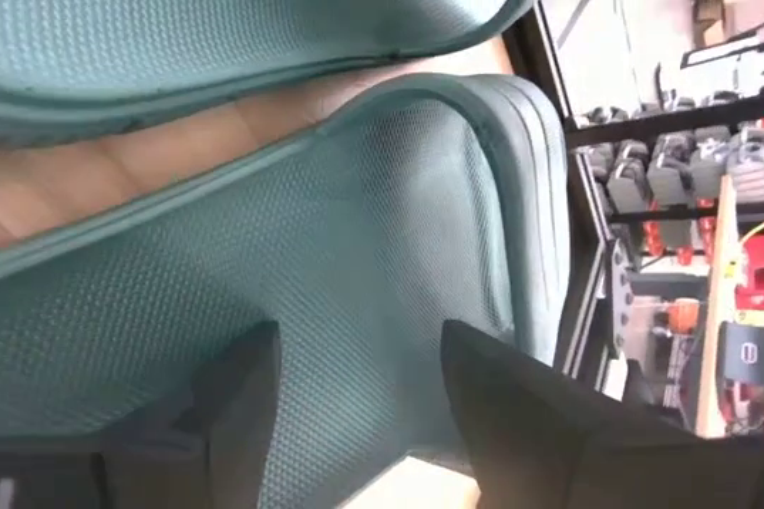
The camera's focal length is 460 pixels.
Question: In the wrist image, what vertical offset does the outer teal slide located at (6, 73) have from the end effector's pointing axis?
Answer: 0.057 metres up

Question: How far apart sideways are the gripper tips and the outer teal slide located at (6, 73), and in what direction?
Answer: 0.058 metres to the left

